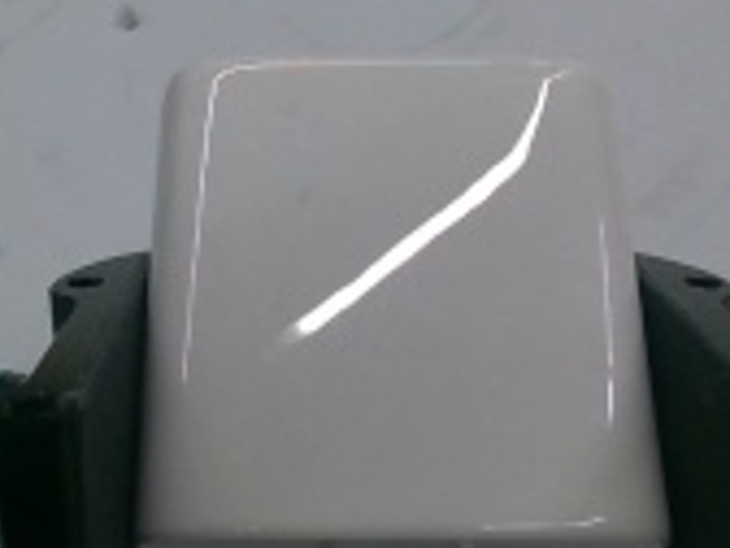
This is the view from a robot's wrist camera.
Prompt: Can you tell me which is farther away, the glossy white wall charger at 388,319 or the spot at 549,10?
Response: That would be the spot at 549,10.

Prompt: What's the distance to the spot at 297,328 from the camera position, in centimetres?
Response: Around 9.2 cm.

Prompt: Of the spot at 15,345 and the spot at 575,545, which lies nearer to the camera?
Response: Going with the spot at 575,545.

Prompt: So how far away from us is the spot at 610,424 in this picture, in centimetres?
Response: It's about 9.0 cm away.

